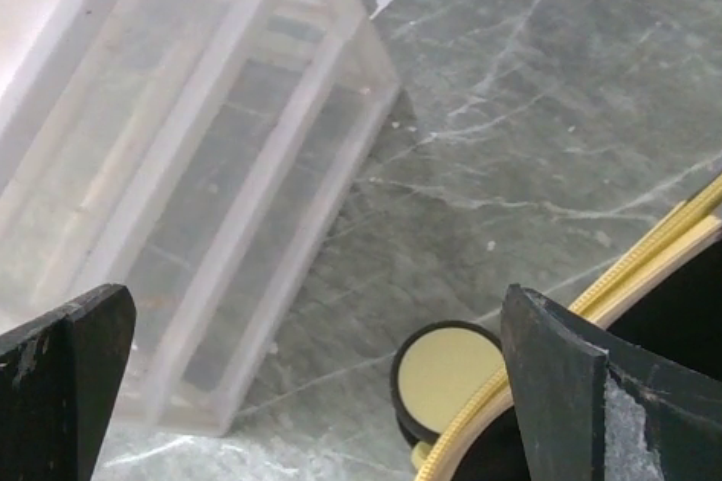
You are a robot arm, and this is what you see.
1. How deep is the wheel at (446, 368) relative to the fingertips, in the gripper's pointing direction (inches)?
2.0 in
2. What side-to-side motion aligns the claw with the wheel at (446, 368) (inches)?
1.9 in right
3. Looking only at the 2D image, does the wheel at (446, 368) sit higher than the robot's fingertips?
no
